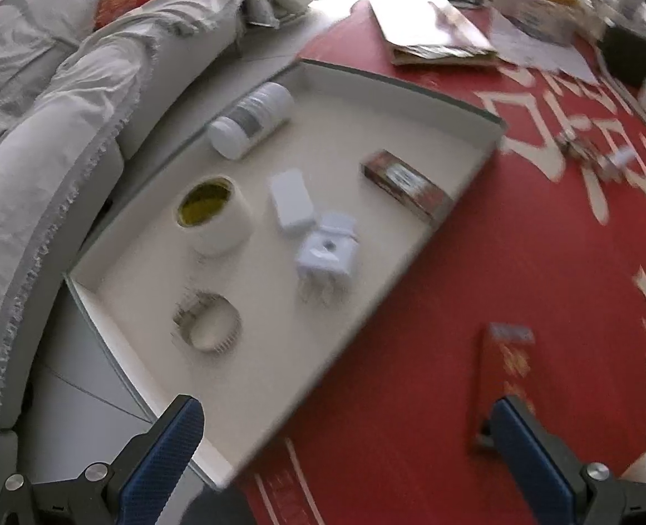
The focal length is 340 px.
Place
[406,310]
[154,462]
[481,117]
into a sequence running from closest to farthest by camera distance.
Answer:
1. [154,462]
2. [406,310]
3. [481,117]

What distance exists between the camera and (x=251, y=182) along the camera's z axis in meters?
0.251

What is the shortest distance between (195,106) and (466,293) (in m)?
1.337

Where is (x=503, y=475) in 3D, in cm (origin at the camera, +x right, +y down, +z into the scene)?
(8.8, 10.3, 12.7)

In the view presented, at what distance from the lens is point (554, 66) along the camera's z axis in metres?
0.302

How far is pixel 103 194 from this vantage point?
2.499ft

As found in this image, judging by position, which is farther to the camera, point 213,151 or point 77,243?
point 77,243

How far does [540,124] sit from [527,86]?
7.6 centimetres

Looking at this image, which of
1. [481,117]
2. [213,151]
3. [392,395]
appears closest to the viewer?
[392,395]

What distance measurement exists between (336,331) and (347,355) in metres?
0.014

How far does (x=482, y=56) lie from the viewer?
11.50 inches

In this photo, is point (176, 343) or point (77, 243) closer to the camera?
point (176, 343)

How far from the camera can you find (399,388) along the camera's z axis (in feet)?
0.528

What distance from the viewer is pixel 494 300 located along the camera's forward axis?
6.89 inches

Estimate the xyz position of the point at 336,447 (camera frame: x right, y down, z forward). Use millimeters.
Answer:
(6, 91, 151)

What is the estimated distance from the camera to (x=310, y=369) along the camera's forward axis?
0.562 ft

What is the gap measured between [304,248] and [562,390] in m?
0.164

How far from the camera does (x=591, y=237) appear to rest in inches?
7.23

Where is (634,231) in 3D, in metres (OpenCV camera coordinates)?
(0.234, -0.033, 0.180)

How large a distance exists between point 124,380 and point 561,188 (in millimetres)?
317

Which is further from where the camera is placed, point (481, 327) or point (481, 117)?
point (481, 117)

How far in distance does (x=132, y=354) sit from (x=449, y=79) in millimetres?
368

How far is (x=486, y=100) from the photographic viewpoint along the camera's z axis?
0.274m
